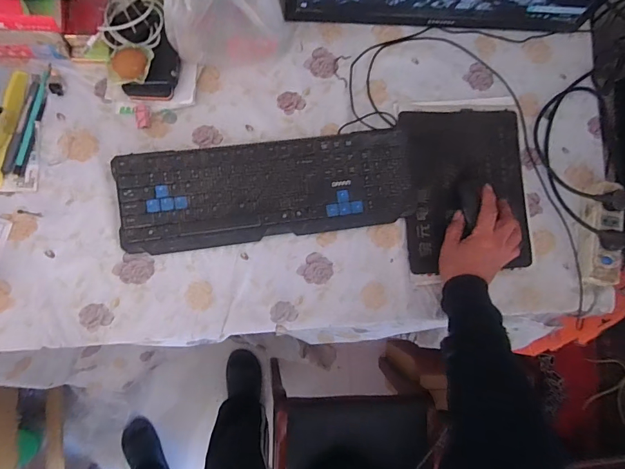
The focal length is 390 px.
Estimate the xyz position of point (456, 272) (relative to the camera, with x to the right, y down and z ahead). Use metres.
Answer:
(0.213, 0.056, 0.572)

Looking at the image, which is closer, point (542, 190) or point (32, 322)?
point (32, 322)

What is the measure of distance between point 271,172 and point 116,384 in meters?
0.942

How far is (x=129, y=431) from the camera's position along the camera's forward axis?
1.323 meters

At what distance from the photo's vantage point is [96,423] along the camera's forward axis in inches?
50.33

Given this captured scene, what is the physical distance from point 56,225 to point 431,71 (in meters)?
0.625

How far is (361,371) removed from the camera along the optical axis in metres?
1.445

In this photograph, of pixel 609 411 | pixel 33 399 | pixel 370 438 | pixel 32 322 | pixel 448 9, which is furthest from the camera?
pixel 33 399

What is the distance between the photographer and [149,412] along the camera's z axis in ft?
5.156

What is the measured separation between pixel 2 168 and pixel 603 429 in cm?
148.1

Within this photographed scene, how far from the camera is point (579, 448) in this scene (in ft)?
3.654

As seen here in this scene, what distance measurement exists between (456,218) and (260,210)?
0.999 feet

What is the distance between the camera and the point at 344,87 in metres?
0.624

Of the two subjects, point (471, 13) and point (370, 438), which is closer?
point (471, 13)

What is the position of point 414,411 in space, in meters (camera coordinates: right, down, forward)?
(0.245, 0.425, 0.929)

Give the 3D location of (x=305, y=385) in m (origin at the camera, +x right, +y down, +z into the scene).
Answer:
(-0.025, 0.565, 1.445)

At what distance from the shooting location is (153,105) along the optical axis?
0.569 m

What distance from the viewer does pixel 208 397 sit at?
5.232ft

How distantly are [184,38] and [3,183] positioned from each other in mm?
321

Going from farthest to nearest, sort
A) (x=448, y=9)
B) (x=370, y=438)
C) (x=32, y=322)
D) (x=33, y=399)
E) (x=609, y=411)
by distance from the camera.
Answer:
(x=33, y=399), (x=609, y=411), (x=370, y=438), (x=448, y=9), (x=32, y=322)

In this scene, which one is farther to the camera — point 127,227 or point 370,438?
point 370,438

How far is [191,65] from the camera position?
585 millimetres

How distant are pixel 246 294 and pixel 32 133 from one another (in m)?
0.380
